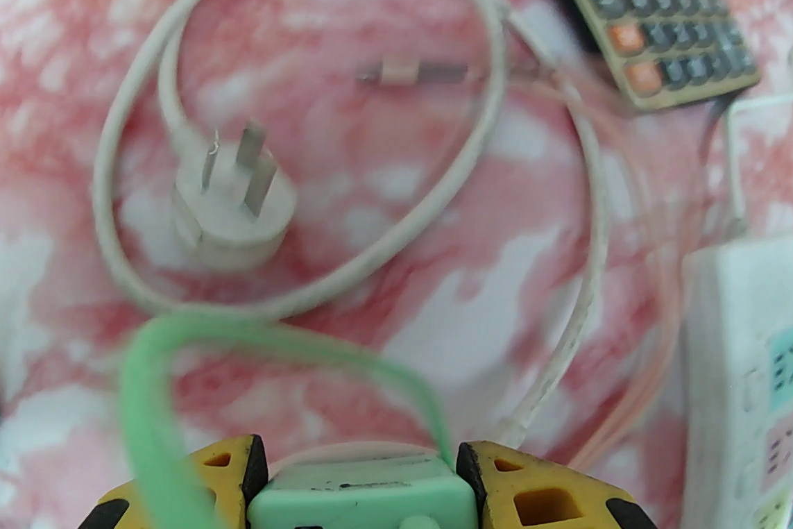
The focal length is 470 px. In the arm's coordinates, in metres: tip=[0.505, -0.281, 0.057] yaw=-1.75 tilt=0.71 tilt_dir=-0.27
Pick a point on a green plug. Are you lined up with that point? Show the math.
Green plug: pixel (350, 516)
Where the gripper would land if lowered vertically: (339, 447)
Error right in the picture ≈ -0.001 m
Error up in the picture ≈ -0.004 m
Picture right, in the arm's axes = (cos(yaw), sin(yaw)) = (cos(-1.75), sin(-1.75)) = (-0.178, -0.984)
Picture up, in the arm's axes = (-sin(yaw), cos(yaw)) = (0.984, -0.178)
Move = error right × picture right + error up × picture up = -0.001 × (-0.178, -0.984) + (-0.004) × (0.984, -0.178) = (-0.004, 0.002) m
Goal = tip + move = (0.505, -0.281) + (-0.004, 0.002) = (0.501, -0.279) m
Length of the move = √((-0.004)² + 0.002²) = 0.004 m
Lined up (within 0.02 m)? 0.004 < 0.02, so yes
